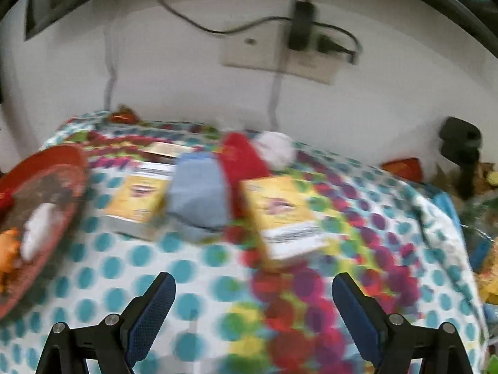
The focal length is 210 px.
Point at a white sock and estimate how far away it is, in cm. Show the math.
Location: (276, 147)
Opposite edges: (261, 132), (290, 164)
Size in pixels = √((290 − 261)² + (164 − 132)²) = 43 px
Actual size ≈ 5.6 cm
Depth = focal length × actual size / size in pixels = 210 × 5.6 / 43 = 27.3 cm
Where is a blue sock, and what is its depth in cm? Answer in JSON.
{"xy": [199, 192], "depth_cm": 17.7}
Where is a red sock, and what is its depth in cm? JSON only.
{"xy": [242, 161], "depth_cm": 21.6}
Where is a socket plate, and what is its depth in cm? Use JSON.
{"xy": [275, 53], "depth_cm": 23.5}
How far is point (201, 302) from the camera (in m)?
0.159
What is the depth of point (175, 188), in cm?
18.5
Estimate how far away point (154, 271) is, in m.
0.172
